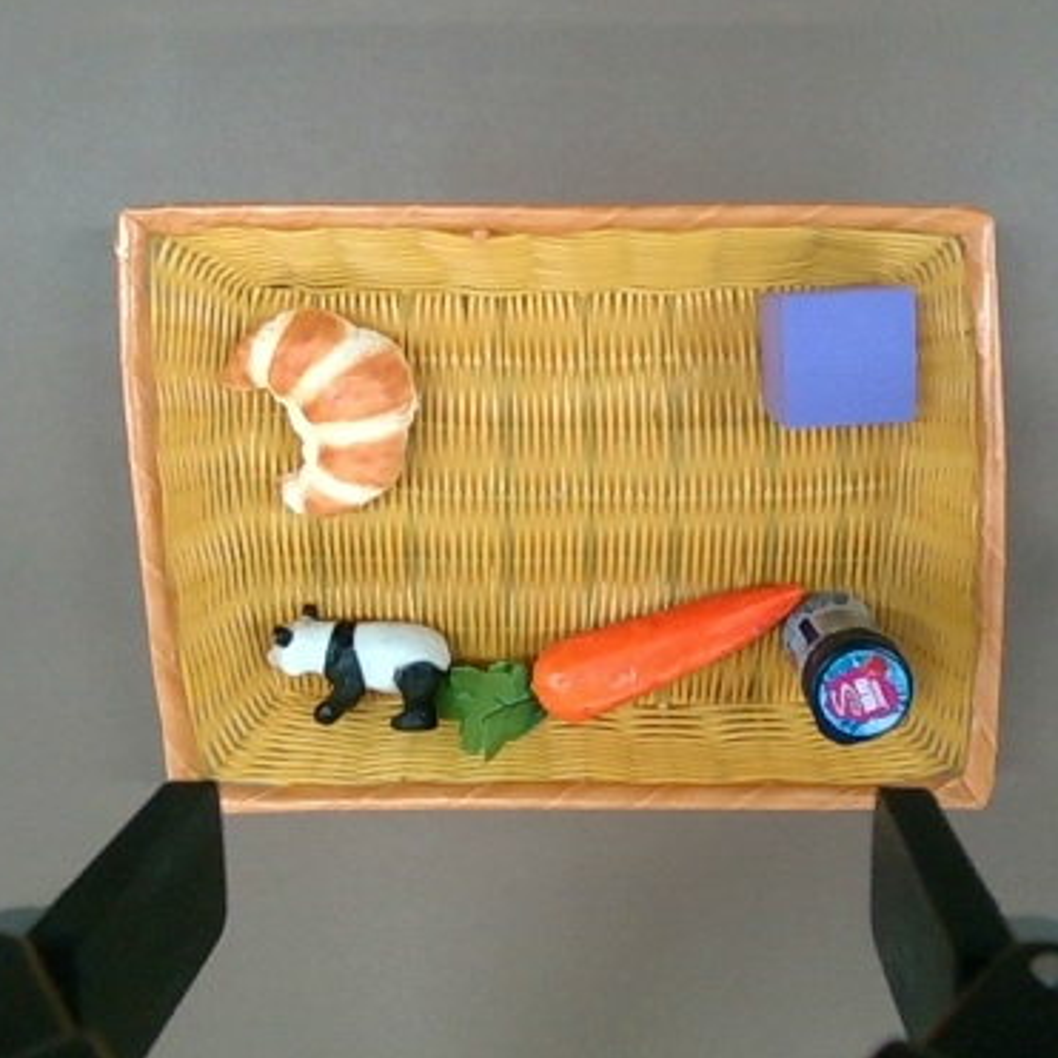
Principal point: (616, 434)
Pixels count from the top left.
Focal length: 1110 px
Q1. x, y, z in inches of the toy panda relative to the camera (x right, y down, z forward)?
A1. (-4.4, 4.3, 21.5)

